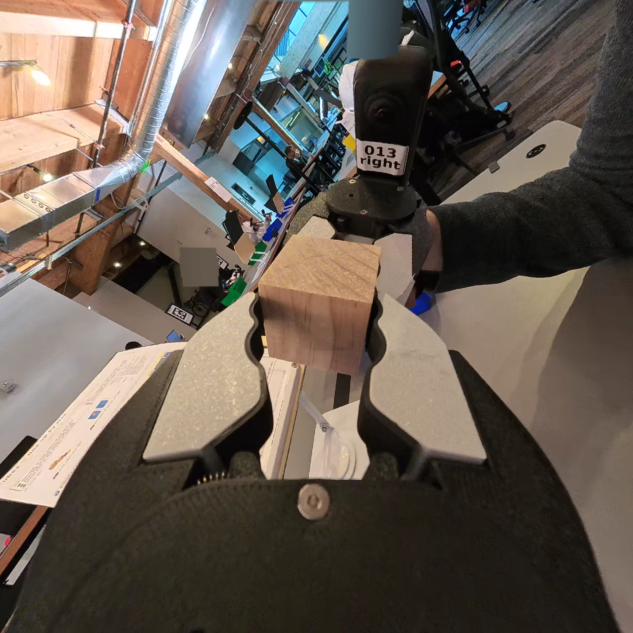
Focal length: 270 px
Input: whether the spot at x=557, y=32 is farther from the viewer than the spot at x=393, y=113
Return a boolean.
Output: True
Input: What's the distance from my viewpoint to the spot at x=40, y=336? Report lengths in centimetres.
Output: About 355 centimeters
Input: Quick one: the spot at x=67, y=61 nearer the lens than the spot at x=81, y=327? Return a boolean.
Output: True
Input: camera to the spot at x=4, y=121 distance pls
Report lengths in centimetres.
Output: About 266 centimeters
